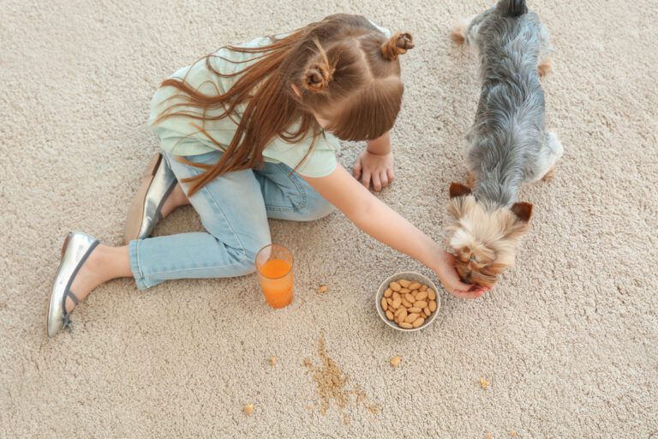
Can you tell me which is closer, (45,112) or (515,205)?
(515,205)

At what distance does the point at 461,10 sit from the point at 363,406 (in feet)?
4.18

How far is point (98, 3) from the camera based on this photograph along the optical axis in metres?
1.86

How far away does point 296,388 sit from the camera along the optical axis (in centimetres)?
138

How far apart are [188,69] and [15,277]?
74 cm

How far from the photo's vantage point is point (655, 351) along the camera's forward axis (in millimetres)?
1408

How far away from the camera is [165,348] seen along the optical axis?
1431 millimetres

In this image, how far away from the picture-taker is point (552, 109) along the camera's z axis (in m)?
1.68

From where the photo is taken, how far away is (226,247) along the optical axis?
1.43 m

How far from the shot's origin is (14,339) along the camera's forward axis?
143 centimetres

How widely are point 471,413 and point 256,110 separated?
874 mm

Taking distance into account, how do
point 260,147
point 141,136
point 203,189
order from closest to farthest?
point 260,147
point 203,189
point 141,136

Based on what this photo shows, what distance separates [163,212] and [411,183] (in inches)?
27.6

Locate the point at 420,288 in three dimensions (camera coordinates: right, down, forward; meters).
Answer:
(0.22, 0.17, 1.38)

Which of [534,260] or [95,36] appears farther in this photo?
[95,36]

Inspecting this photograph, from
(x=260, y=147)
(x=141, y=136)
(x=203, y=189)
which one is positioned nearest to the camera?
(x=260, y=147)

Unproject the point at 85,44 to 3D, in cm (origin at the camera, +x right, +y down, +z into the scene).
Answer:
(-78, -56, 179)

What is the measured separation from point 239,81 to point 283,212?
1.53ft

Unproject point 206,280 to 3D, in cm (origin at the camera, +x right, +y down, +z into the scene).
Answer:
(-33, 16, 150)

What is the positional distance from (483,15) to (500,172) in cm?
52

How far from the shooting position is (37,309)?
147 cm

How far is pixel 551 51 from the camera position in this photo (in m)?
1.74
